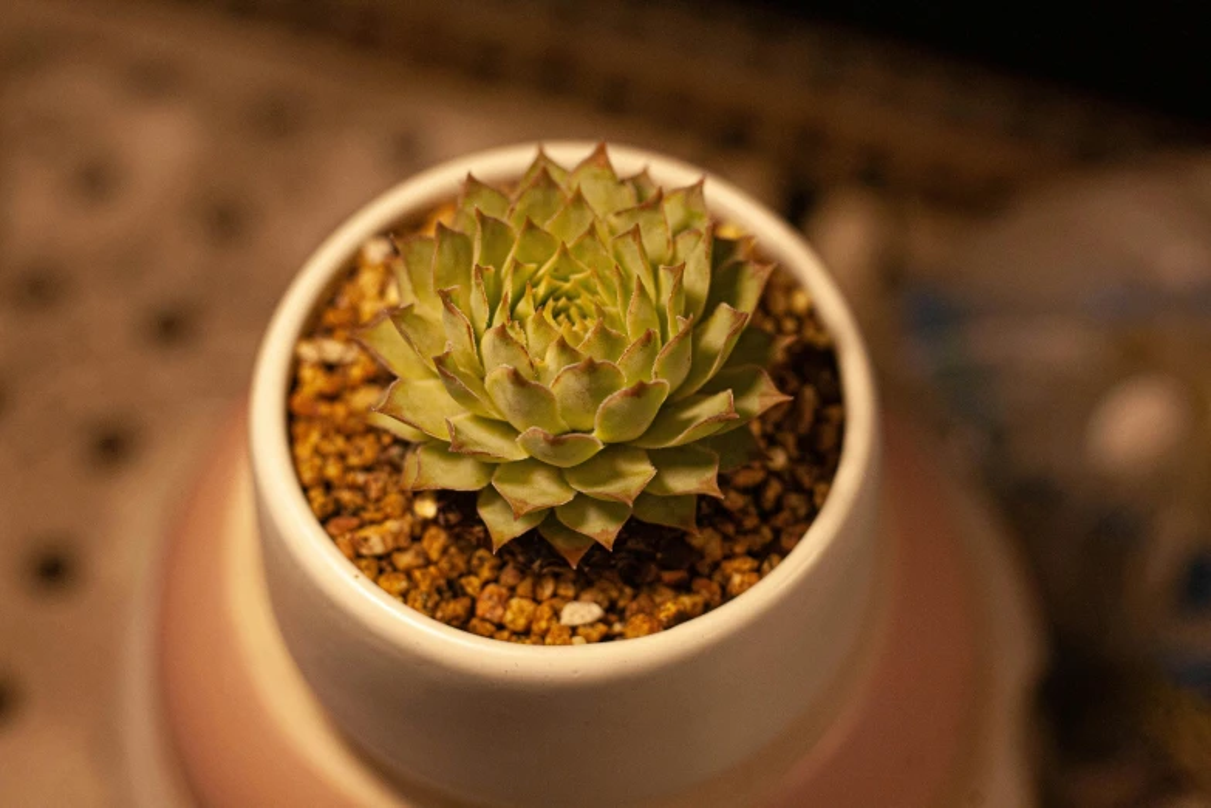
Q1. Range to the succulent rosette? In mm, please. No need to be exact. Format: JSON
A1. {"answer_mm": 228}

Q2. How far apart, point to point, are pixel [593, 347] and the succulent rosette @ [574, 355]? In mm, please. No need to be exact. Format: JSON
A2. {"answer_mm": 4}

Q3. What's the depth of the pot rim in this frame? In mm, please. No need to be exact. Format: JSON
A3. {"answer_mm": 227}

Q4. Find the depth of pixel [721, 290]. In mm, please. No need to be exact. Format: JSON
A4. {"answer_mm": 251}

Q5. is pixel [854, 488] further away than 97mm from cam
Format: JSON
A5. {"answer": true}

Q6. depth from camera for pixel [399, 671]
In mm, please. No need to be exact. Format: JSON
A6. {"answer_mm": 232}

